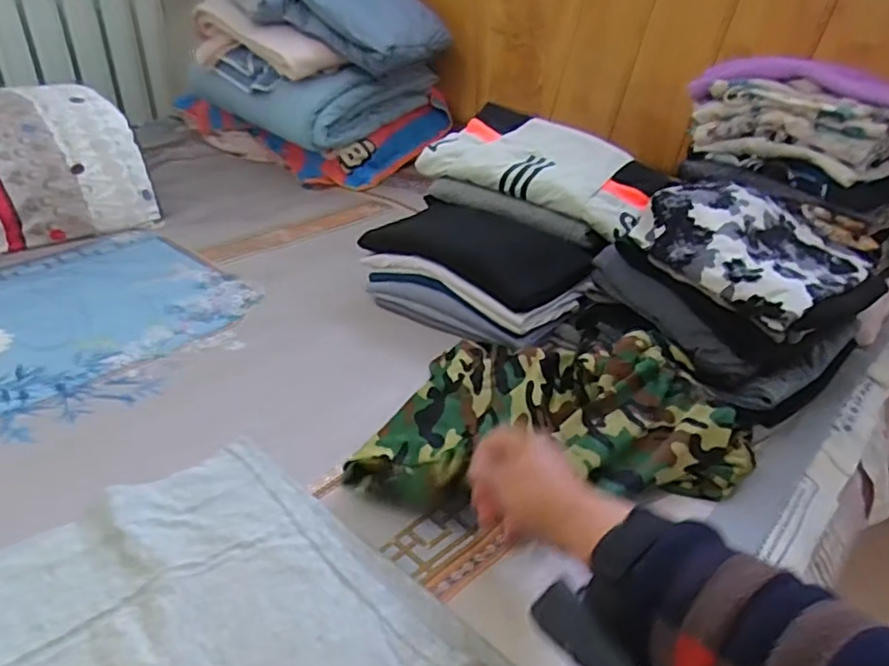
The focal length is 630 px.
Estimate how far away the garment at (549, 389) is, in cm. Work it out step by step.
Opposite edges: (344, 464), (753, 448)
Actual span ≈ 41.5 cm
Span in the image = √((753 − 344)² + (464 − 448)²) = 409 px
Depth = focal length × actual span / span in the image = 630 × 41.5 / 409 = 63.9 cm
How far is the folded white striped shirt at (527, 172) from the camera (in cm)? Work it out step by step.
Opposite edges: (440, 139), (643, 212)
Actual span ≈ 33.4 cm
Span in the image = √((643 − 440)² + (212 − 139)²) = 216 px
Depth = focal length × actual span / span in the image = 630 × 33.4 / 216 = 97.4 cm
